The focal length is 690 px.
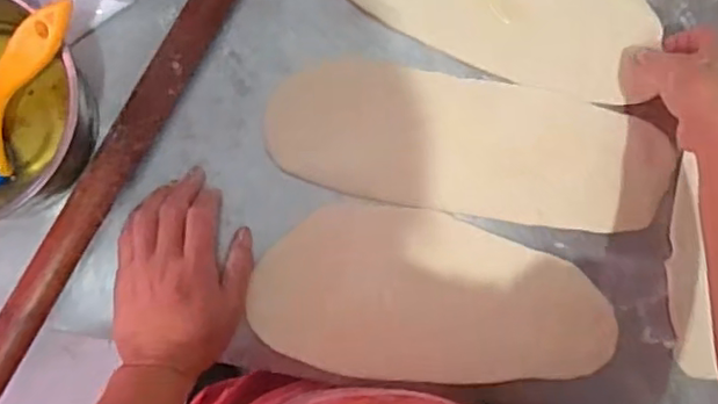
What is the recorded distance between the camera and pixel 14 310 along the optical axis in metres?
0.48

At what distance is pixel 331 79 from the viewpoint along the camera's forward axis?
1.743ft

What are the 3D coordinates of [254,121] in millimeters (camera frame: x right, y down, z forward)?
(-80, -63, 527)

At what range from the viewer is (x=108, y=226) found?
1.680ft

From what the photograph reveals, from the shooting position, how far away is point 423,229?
0.55 metres

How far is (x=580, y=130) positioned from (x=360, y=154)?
184 millimetres

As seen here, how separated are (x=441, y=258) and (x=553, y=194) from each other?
0.11m

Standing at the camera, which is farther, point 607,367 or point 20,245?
point 607,367

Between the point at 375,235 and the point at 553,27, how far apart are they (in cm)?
23.2

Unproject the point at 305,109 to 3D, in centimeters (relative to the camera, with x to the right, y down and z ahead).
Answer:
(-4.2, -7.3, 53.1)

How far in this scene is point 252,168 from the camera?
531 mm

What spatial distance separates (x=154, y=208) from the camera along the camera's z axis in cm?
49.1

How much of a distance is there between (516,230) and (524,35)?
165mm

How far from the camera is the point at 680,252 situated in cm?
56.8

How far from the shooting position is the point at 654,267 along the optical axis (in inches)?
22.42

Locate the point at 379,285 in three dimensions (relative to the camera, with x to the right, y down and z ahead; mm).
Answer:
(16, 63, 552)

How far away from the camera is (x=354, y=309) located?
21.70 inches

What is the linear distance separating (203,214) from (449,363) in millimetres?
225

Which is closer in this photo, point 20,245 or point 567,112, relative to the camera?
point 20,245

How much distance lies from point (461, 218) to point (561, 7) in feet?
0.66
